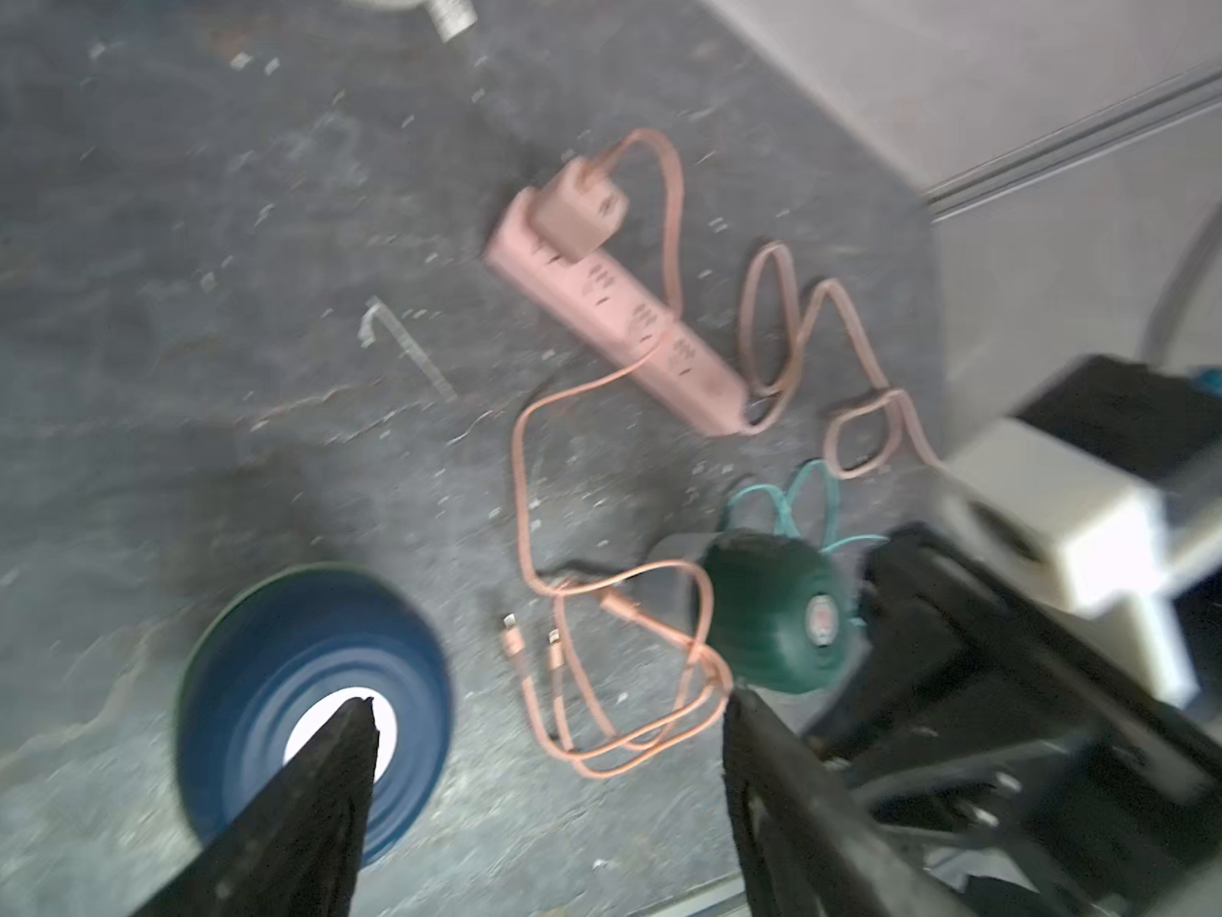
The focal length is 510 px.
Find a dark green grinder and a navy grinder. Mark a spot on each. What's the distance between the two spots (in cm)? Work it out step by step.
Dark green grinder: pixel (770, 611), depth ≈ 28.1 cm
Navy grinder: pixel (261, 660), depth ≈ 14.6 cm
Difference in the image plane ≈ 20.6 cm
Depth difference = 28.1 - 14.6 = 13.5 cm
Straight-line distance = sqrt(difference in the image plane^2 + depth difference^2) = sqrt(20.6^2 + 13.5^2) = 24.6 cm
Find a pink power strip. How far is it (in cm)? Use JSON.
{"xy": [619, 316], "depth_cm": 34.5}
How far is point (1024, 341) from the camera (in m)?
0.679
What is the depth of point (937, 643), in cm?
15.1
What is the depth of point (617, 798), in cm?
33.5
